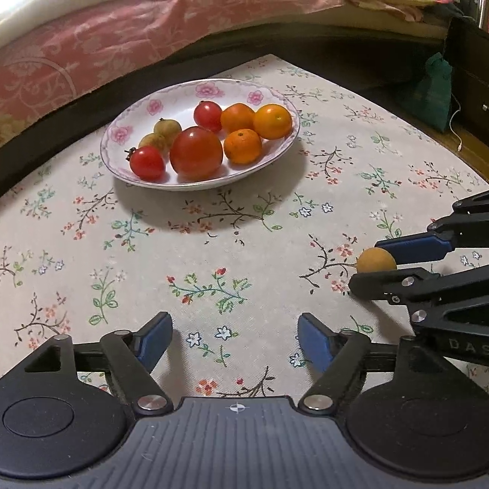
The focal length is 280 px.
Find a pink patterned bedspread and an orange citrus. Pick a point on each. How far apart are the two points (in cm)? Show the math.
Pink patterned bedspread: at (69, 56), depth ≈ 22.0 cm
Orange citrus: at (242, 146), depth ≈ 21.7 cm
Gap in the image plane ≈ 24.2 cm
Depth gap = 22.0 - 21.7 = 0.3 cm
Distance = √(gap in the image plane² + depth gap²) = √(24.2² + 0.3²) = 24.2 cm
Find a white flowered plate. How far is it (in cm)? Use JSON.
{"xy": [176, 102], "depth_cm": 28.4}
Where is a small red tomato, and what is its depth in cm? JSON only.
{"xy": [146, 163], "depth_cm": 21.1}
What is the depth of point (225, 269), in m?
0.190
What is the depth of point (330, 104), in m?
0.302
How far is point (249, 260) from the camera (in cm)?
19.3
